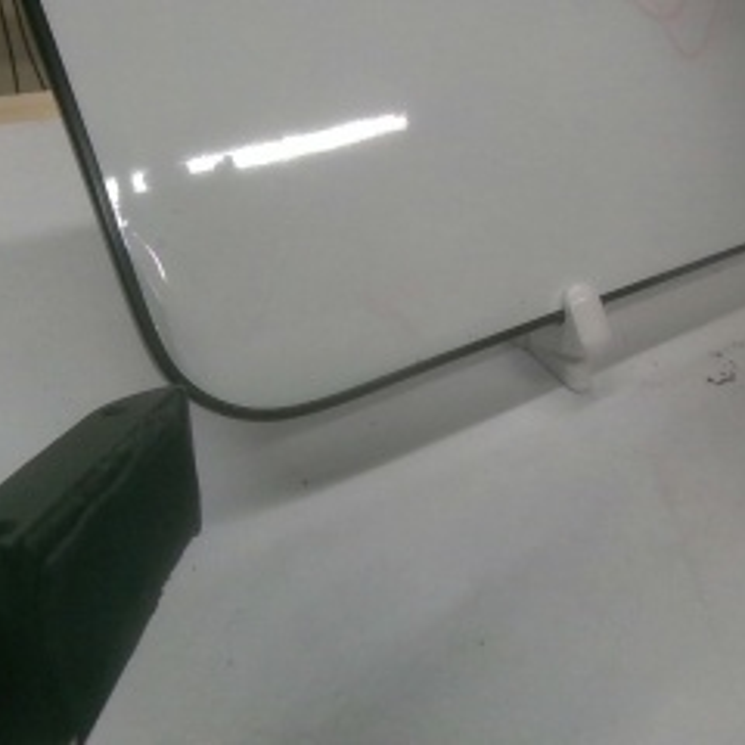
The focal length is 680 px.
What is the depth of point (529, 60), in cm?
20.8
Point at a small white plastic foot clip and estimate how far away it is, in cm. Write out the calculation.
Pixel: (566, 349)
Edge pixels: (552, 370), (603, 311)
Span in pixels = √((603 − 552)² + (370 − 311)²) = 78 px
True span ≈ 2.7 cm
Depth = focal length × true span ÷ span in pixels = 680 × 2.7 ÷ 78 = 23.5 cm
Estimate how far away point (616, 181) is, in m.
0.223
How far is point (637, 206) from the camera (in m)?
0.227
